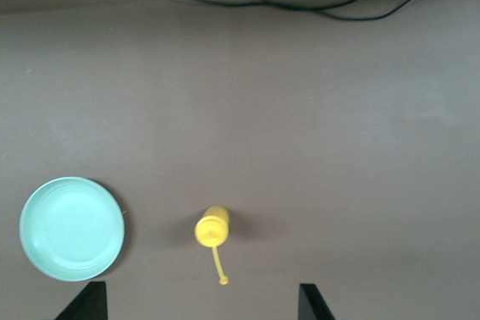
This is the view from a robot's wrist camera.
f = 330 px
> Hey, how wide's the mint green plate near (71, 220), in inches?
8 inches
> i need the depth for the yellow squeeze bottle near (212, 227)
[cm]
48 centimeters
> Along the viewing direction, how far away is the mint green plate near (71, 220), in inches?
25 inches
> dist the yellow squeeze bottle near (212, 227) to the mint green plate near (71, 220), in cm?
32 centimeters
